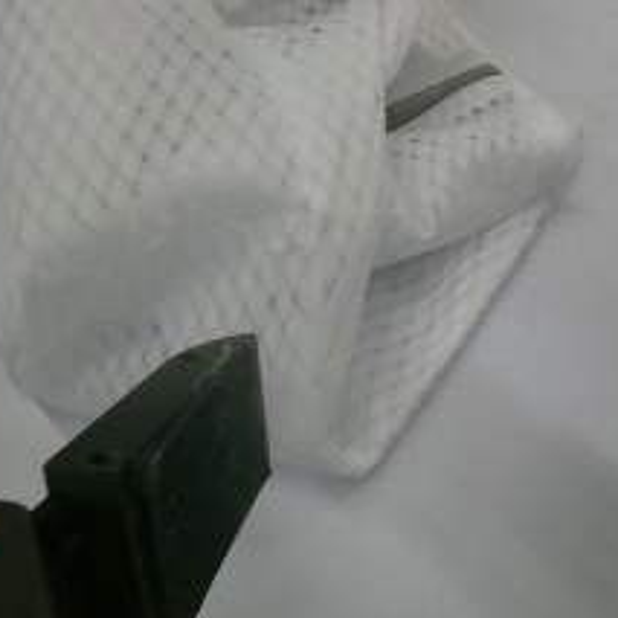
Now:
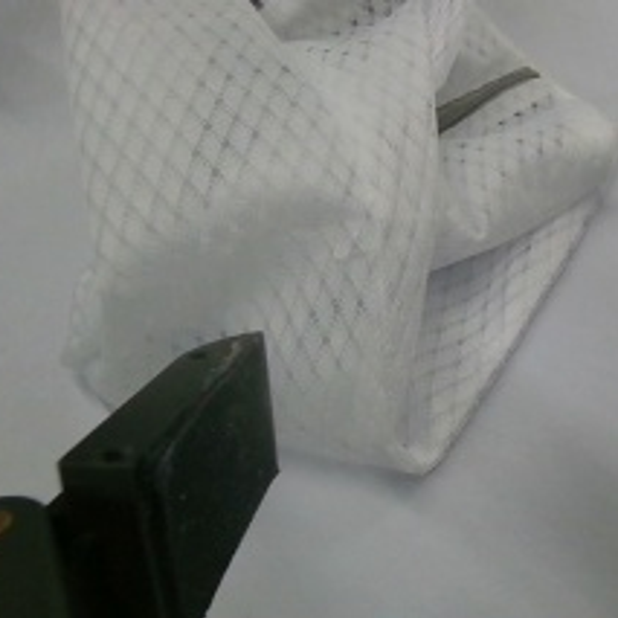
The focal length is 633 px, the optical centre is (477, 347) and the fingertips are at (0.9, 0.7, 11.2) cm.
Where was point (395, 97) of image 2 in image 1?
[342, 88]
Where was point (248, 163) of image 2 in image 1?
[179, 150]
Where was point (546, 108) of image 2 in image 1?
[505, 106]
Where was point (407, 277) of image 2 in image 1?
[346, 273]
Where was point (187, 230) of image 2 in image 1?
[113, 218]
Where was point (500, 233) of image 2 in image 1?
[449, 231]
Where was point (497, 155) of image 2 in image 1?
[449, 151]
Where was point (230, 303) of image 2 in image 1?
[161, 295]
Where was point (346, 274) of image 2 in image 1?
[281, 268]
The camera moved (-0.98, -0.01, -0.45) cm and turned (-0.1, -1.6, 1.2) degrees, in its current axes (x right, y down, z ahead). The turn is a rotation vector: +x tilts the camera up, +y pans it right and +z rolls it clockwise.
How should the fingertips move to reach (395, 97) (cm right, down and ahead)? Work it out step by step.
In image 1: (342, 88)
Lens distortion: small
Without the rotation = (342, 88) rotated by (0.1, 1.6, -1.2) degrees = (355, 91)
Shift in x = 355 − 395 = -40 px
Pixels from centre = 355 − 477 = -122 px
Depth = (focal length × move right − pixels from centre × move ahead) / shift = (633 × (-0.98) − (-122) × (-0.45)) / (-40) = (-620.34 − 54.9) / (-40) = -675.24 / (-40) = 16.9 cm
Right of the camera = (x − centre x) × depth / focal length = (395 − 477) × 16.9 / 633 = -2.2 cm
Down from the camera = (y − centre y) × depth / focal length = (97 − 347) × 16.9 / 633 = -6.7 cm
From the fingertips = (right, down, depth) − fingertips = (-2.2, -6.7, 16.9) − (0.9, 0.7, 11.2) = (-3.1, -7.4, 5.7) cm
Between the fingers? no
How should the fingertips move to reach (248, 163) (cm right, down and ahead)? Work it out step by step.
In image 1: (179, 150)
Lens distortion: small
Without the rotation = (179, 150) rotated by (0.1, 1.6, -1.2) degrees = (196, 157)
Shift in x = 196 − 248 = -52 px
Pixels from centre = 196 − 477 = -281 px
Depth = (focal length × move right − pixels from centre × move ahead) / shift = (633 × (-0.98) − (-281) × (-0.45)) / (-52) = (-620.34 − 126.45) / (-52) = -746.79 / (-52) = 14.4 cm
Right of the camera = (x − centre x) × depth / focal length = (248 − 477) × 14.4 / 633 = -5.2 cm
Down from the camera = (y − centre y) × depth / focal length = (163 − 347) × 14.4 / 633 = -4.2 cm
From the fingertips = (right, down, depth) − fingertips = (-5.2, -4.2, 14.4) − (0.9, 0.7, 11.2) = (-6.1, -4.9, 3.2) cm
Between the fingers? no
